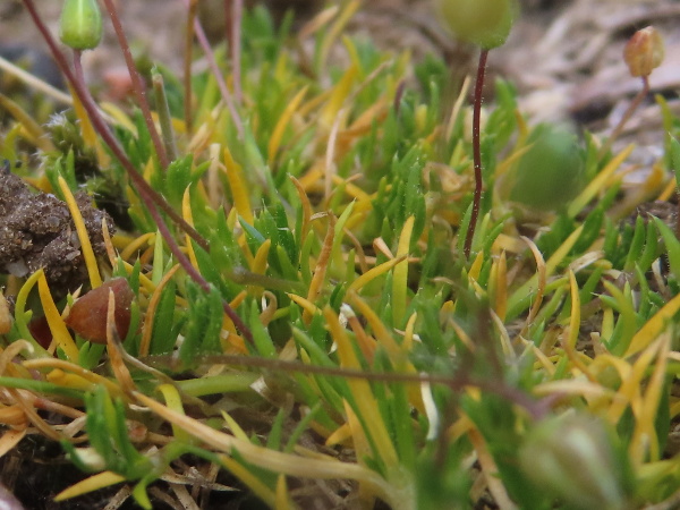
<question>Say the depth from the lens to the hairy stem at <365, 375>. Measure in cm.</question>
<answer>3.4 centimeters</answer>
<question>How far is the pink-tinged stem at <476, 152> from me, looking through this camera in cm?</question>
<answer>4.2 centimeters</answer>
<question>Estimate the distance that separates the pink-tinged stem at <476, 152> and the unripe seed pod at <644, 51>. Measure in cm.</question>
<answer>1.0 centimeters</answer>
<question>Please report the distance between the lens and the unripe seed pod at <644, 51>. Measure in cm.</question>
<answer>4.6 centimeters</answer>
